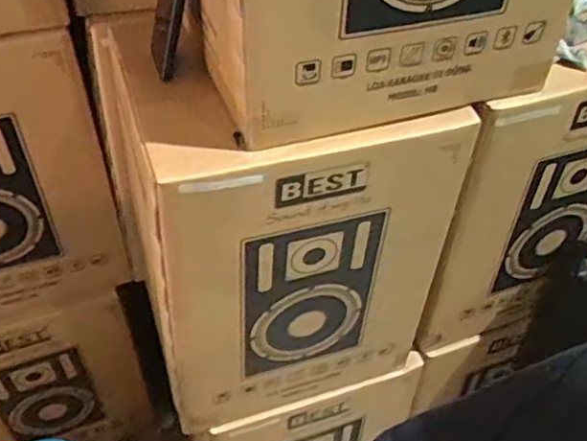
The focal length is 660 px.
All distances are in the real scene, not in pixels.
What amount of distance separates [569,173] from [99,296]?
866mm

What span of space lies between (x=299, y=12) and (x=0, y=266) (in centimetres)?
77.5

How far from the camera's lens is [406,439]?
0.405 meters

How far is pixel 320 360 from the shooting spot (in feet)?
3.429

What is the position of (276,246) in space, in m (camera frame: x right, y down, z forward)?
(-0.021, 0.032, 0.802)

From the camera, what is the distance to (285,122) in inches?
27.67

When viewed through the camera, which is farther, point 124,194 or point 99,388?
point 99,388

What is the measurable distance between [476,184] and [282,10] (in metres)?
0.424

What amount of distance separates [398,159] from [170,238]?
28.0cm

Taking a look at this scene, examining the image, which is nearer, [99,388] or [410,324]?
[410,324]

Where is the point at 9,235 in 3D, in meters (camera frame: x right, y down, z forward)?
(-0.466, 0.024, 1.103)

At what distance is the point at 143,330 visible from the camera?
1.375 meters

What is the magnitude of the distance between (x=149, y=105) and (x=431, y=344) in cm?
66.5

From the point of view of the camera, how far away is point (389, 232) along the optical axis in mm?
881

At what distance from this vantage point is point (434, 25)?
0.690 m

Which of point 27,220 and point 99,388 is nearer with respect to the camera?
point 27,220

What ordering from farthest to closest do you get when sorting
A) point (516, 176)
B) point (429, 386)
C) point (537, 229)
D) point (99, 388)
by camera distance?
point (99, 388)
point (429, 386)
point (537, 229)
point (516, 176)

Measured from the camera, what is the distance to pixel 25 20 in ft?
2.817

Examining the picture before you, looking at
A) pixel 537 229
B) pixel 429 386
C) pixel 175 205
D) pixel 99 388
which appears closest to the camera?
pixel 175 205

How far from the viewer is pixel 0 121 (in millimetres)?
945

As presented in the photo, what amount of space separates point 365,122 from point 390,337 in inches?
18.24

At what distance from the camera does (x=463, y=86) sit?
2.514ft

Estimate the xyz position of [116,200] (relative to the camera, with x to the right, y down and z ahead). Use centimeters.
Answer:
(-29.8, -3.3, 112.5)
